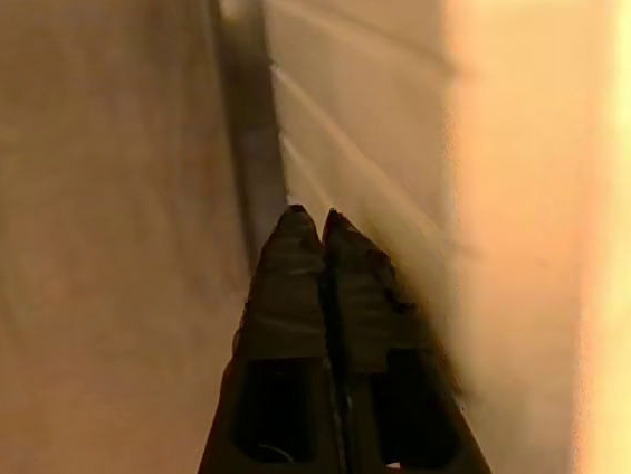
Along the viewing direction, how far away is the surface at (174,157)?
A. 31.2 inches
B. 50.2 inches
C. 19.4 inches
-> C. 19.4 inches
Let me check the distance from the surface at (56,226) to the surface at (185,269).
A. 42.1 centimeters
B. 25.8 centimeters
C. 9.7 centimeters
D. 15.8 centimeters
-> C. 9.7 centimeters
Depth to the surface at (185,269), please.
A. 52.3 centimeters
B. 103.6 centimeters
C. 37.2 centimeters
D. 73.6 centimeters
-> A. 52.3 centimeters
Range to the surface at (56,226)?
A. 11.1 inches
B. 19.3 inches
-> B. 19.3 inches
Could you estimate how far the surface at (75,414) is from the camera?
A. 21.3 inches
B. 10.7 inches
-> A. 21.3 inches
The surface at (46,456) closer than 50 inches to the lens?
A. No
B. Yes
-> B. Yes
